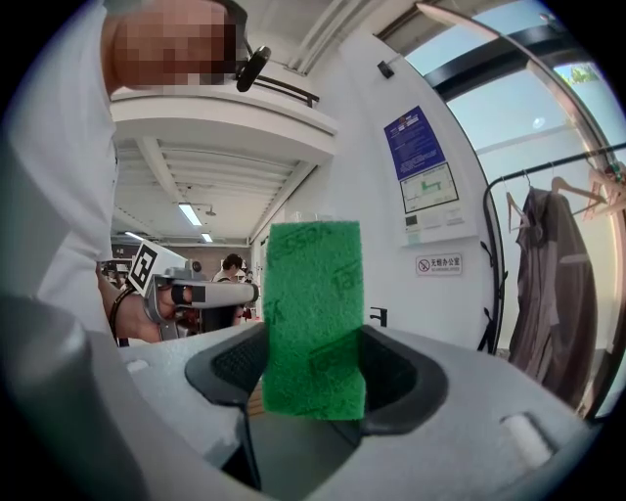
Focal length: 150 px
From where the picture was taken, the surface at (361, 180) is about 1.125 m away.
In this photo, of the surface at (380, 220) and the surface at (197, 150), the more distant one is the surface at (197, 150).
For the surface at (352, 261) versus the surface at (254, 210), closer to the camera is the surface at (352, 261).
